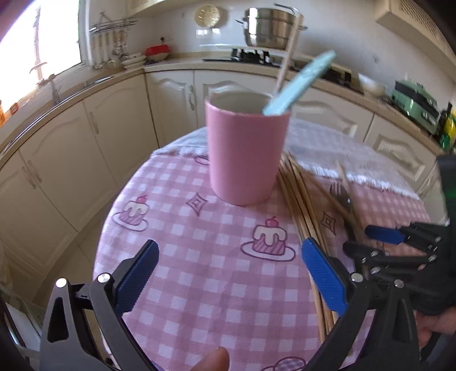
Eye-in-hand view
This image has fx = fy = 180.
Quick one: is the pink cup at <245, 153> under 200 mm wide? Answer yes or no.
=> Yes.
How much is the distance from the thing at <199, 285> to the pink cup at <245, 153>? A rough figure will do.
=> 125 mm.
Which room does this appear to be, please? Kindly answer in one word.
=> Kitchen
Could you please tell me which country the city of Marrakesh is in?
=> Marrakesh is in Morocco.
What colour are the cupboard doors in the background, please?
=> The cupboard doors are a cream or off-white colour.
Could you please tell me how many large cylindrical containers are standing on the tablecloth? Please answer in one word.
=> One
